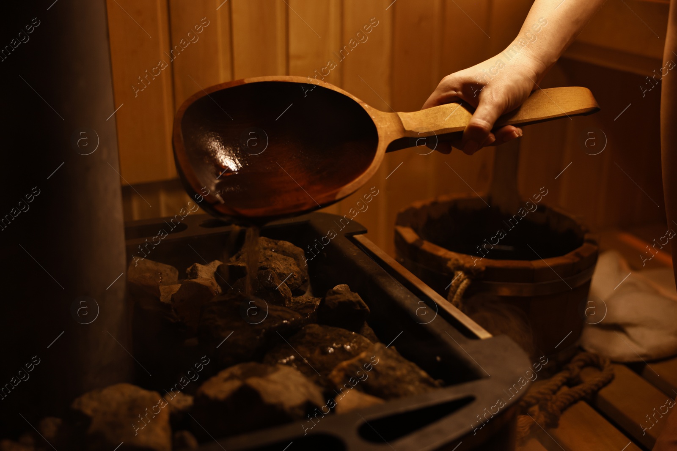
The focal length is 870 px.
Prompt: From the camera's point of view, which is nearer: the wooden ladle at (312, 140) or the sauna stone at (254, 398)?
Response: The sauna stone.

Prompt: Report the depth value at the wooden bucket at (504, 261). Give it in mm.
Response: 1015 millimeters.

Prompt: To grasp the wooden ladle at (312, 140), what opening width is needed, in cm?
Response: 12.0 centimeters.

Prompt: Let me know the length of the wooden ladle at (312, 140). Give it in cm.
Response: 40.2 centimeters.

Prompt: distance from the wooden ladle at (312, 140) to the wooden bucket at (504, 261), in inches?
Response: 12.0 inches.

